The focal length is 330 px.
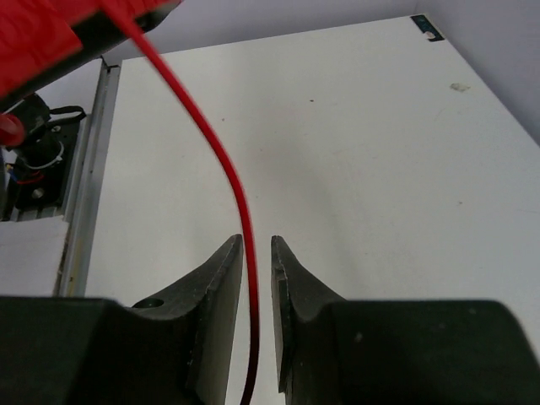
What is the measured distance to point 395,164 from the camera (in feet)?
1.692

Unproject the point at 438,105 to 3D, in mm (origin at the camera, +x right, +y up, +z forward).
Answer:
(300, 181, 584)

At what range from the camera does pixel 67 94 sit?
67.2cm

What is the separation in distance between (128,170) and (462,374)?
58.1cm

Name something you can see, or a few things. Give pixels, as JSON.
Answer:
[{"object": "cord", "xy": [223, 155]}]

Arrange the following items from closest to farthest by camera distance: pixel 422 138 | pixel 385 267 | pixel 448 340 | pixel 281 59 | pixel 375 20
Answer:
pixel 448 340, pixel 385 267, pixel 422 138, pixel 281 59, pixel 375 20

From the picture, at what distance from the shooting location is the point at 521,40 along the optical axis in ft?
1.728

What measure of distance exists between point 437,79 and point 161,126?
527 millimetres

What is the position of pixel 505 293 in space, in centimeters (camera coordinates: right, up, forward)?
(28.5, -10.4, 39.5)

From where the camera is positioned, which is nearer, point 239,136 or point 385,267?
point 385,267

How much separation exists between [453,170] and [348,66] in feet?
1.009

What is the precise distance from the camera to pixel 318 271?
42.7cm

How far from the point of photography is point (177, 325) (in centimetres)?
4.4

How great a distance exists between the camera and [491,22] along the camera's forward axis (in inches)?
22.78

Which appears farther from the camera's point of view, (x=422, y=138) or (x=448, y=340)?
(x=422, y=138)

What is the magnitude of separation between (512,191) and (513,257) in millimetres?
112

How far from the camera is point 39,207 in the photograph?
0.515 m

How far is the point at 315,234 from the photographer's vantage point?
0.458 meters
